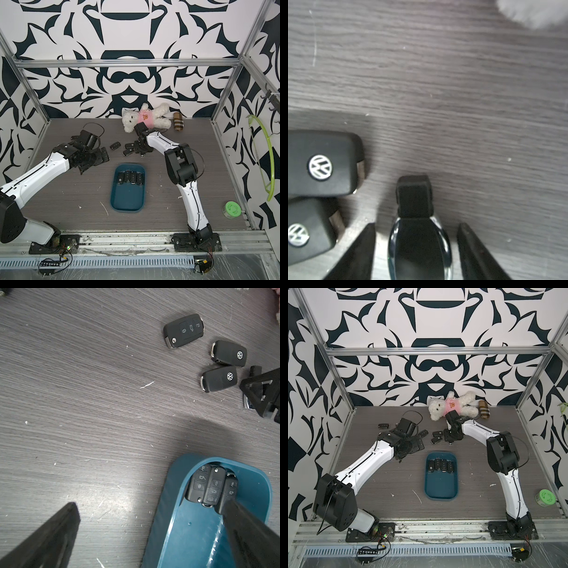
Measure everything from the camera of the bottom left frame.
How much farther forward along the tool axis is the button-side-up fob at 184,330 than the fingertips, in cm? 19.9 centimeters along the approach axis.
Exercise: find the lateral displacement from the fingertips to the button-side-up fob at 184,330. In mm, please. 51 millimeters right, roughly.
